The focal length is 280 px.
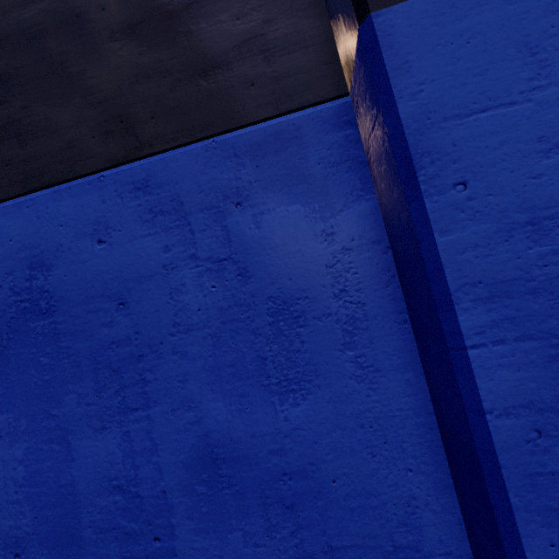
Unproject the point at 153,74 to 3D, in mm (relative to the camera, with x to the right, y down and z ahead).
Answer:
(-926, -1503, 2051)

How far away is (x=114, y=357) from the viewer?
1915mm

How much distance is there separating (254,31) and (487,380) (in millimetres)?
2516

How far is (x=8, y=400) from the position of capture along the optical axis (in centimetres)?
201

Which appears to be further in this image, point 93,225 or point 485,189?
point 93,225

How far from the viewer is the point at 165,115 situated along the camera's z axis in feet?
6.59

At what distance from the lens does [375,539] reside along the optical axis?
1.59m

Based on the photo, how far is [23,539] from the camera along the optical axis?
191 cm

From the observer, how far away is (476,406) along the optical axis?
114 centimetres

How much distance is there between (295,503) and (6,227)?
2.82 metres

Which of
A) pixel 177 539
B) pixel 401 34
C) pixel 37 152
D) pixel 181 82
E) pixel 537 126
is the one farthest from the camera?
pixel 37 152

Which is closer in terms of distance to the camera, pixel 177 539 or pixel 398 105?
pixel 398 105

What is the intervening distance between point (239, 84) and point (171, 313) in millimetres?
1647

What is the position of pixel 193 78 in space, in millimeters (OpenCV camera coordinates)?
(-615, -1440, 1999)

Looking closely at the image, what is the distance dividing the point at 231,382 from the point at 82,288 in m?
1.26

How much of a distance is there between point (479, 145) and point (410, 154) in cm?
28

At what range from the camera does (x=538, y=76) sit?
1190mm

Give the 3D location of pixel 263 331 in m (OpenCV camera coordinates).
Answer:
(-0.10, 0.33, 1.78)

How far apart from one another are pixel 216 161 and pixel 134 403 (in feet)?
5.68

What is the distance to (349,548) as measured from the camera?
1605mm

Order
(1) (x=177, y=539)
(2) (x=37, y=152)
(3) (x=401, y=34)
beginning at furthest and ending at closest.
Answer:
(2) (x=37, y=152)
(1) (x=177, y=539)
(3) (x=401, y=34)

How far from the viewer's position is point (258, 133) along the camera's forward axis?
6.21ft

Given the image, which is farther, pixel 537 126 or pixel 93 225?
pixel 93 225
